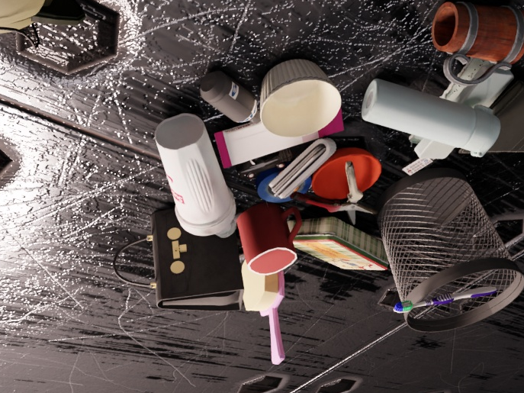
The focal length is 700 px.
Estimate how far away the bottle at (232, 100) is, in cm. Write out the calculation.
Edges: (200, 78), (254, 118)
True size parallel to the image plane ~ 9.3 cm
Size in pixels = sqrt((254 - 200)**2 + (118 - 78)**2) = 67 px
Distance from the camera = focal length * true size / size in pixels = 700 * 9.3 / 67 = 97.2 cm
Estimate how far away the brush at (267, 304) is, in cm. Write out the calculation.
Edges: (272, 274), (273, 364)
True size parallel to the image plane ~ 16.6 cm
Size in pixels = sqrt((273 - 272)**2 + (364 - 274)**2) = 90 px
Distance from the camera = focal length * true size / size in pixels = 700 * 16.6 / 90 = 129.1 cm
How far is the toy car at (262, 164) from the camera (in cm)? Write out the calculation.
Edges: (238, 173), (292, 152)
True size parallel to the image plane ~ 9.0 cm
Size in pixels = sqrt((292 - 238)**2 + (173 - 152)**2) = 58 px
Distance from the camera = focal length * true size / size in pixels = 700 * 9.0 / 58 = 108.6 cm
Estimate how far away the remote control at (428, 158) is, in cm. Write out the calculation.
Edges: (402, 171), (451, 147)
True size parallel to the image plane ~ 9.6 cm
Size in pixels = sqrt((451 - 402)**2 + (171 - 147)**2) = 55 px
Distance from the camera = focal length * true size / size in pixels = 700 * 9.6 / 55 = 122.2 cm
